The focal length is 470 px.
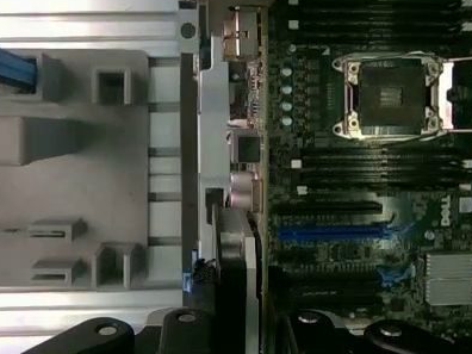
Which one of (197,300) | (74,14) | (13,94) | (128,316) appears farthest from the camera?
(128,316)

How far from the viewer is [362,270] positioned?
1.376ft

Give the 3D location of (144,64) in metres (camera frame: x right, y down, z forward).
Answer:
(-0.080, -0.098, 0.402)

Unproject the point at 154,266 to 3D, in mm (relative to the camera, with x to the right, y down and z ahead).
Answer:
(-73, 80, 426)

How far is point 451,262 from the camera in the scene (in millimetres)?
418

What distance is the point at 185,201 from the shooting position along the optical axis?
403 millimetres

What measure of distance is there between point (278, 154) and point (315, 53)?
3.58 inches

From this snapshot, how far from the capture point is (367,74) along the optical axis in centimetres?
40.0

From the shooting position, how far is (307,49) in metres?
0.395

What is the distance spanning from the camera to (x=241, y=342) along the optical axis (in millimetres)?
136

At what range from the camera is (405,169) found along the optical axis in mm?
410

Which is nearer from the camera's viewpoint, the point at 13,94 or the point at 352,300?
the point at 13,94

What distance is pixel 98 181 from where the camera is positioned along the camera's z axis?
409 millimetres

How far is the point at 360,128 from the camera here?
404mm

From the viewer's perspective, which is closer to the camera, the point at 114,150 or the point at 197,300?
the point at 197,300

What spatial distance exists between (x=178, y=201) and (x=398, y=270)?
202 millimetres

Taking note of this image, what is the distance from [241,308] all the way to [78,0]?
35.2cm

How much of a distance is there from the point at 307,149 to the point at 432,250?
14.3 cm

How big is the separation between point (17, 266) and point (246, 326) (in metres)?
0.338

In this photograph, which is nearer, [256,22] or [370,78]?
[256,22]

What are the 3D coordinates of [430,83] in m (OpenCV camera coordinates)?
(0.167, -0.080, 0.402)

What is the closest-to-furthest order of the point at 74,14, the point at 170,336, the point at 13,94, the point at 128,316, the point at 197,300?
the point at 170,336 → the point at 197,300 → the point at 13,94 → the point at 74,14 → the point at 128,316

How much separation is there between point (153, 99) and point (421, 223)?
25.9cm
